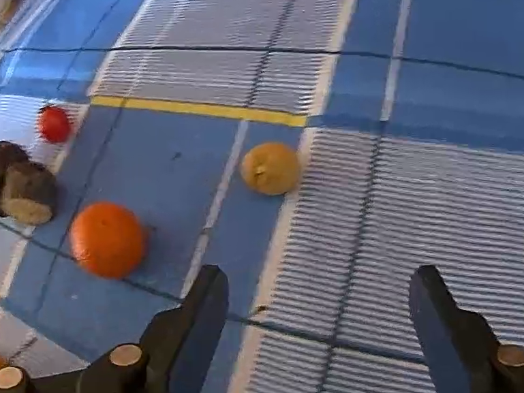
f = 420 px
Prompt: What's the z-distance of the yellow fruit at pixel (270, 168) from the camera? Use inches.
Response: 7.6 in

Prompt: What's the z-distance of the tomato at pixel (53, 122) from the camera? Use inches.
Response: 9.6 in

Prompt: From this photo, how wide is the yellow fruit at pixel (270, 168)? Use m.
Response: 0.030 m

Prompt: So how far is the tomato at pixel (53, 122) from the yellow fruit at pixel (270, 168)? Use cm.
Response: 16.9 cm

